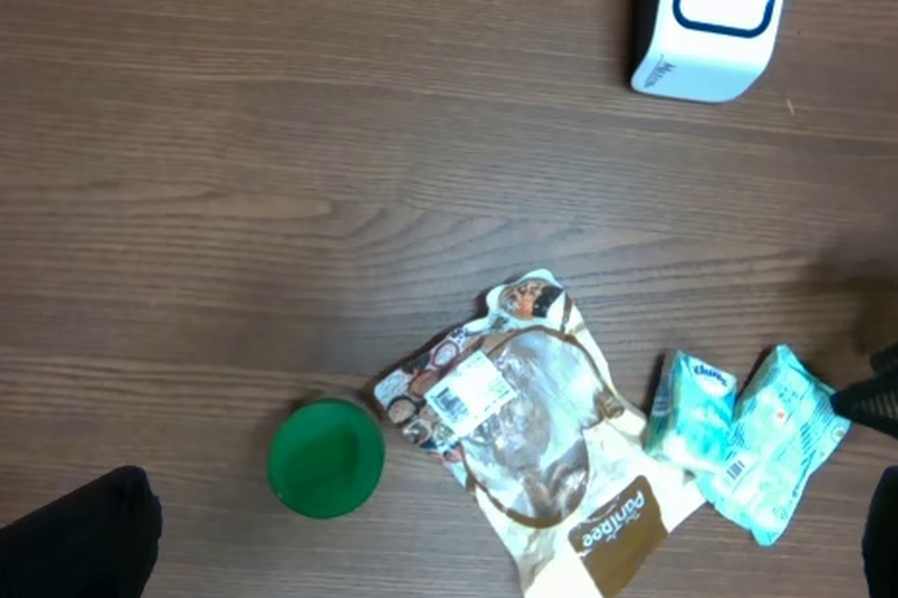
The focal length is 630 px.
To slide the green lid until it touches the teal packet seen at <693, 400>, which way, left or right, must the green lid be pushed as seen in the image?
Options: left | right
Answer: right
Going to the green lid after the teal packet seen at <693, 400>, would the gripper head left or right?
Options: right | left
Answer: left
